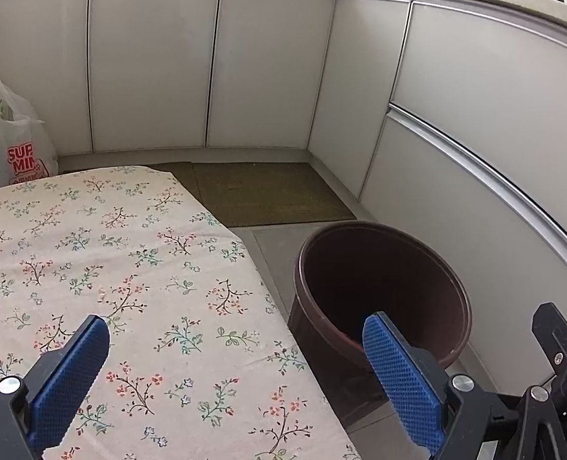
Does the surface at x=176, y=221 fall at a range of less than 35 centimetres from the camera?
Nope.
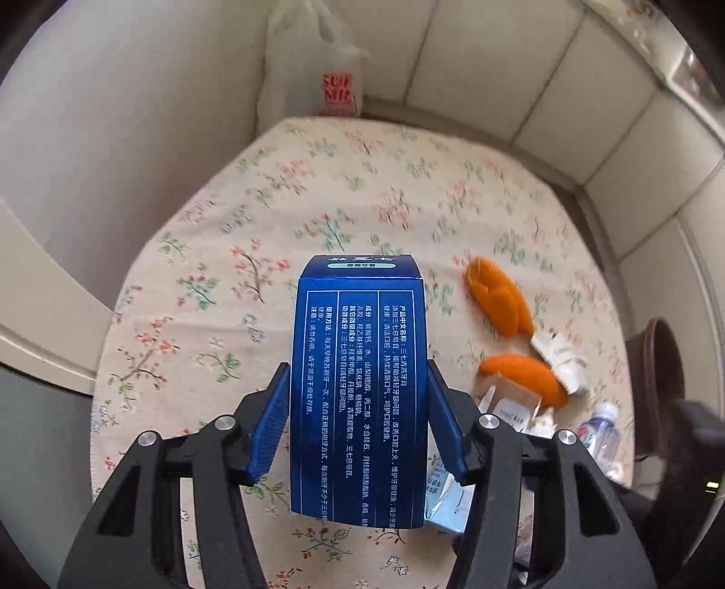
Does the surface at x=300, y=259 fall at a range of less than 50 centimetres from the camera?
Yep.
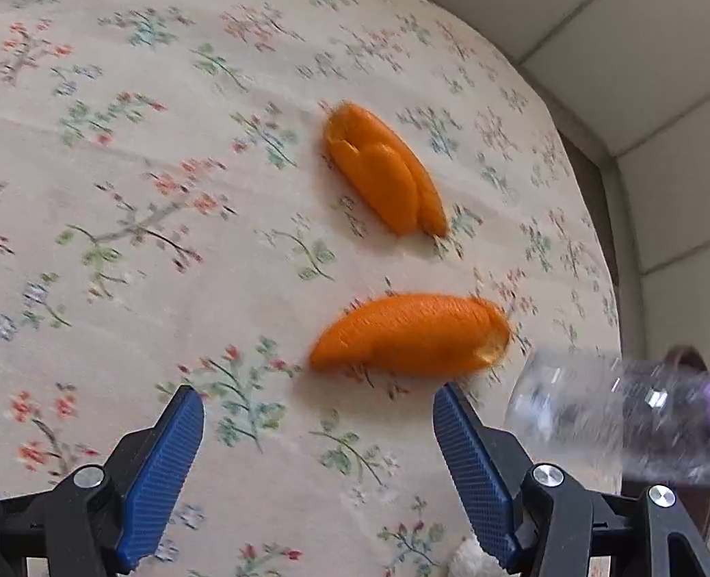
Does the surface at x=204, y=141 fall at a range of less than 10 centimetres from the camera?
Nope.
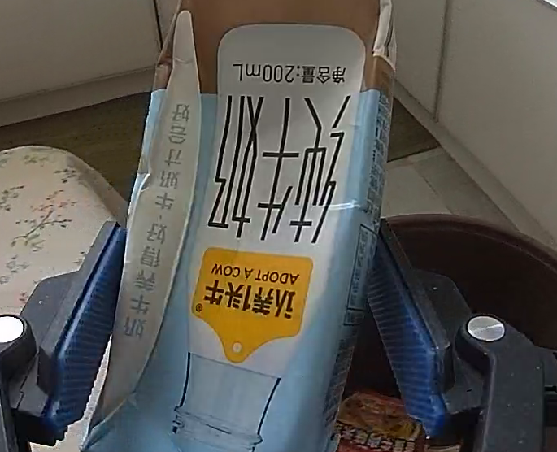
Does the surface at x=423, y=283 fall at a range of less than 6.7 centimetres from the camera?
Nope.
